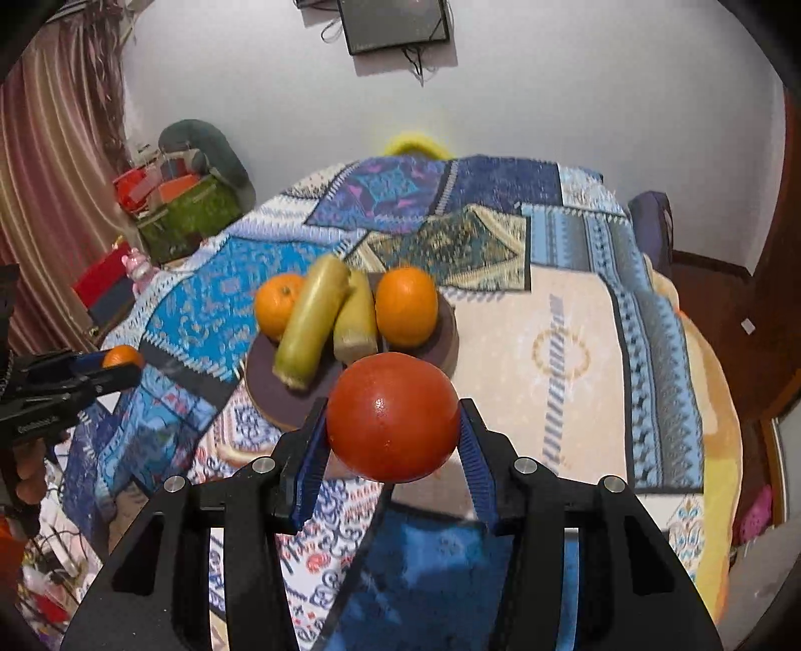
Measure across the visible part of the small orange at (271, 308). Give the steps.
Actual size ≈ 5.9 cm
Edges: (262, 332), (285, 273)
Size in pixels = √((285 - 262)² + (332 - 273)²) = 63 px
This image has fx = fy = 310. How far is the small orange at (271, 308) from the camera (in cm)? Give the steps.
Depth = focal length · actual size / size in pixels = 310 · 5.9 / 63 = 29.0 cm
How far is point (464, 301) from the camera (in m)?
0.304
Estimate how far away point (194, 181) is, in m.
1.180
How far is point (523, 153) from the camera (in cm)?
104.0
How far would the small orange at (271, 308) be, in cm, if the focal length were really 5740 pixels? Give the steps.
Depth = focal length · actual size / size in pixels = 5740 · 5.9 / 63 = 537.6 cm
